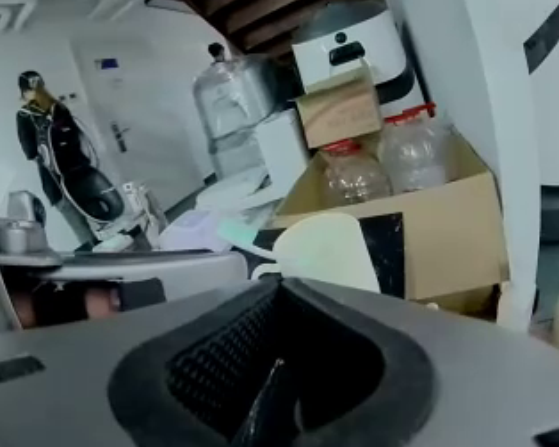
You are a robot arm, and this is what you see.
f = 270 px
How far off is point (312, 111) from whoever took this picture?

It's 104.0 cm away.

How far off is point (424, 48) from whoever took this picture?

It's 92.7 cm away.

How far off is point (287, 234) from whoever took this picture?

It's 28.4 cm away.

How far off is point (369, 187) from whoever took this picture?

It's 96.4 cm away.

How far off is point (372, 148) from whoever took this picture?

It's 102.8 cm away.

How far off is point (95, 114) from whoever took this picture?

It's 218.1 cm away.

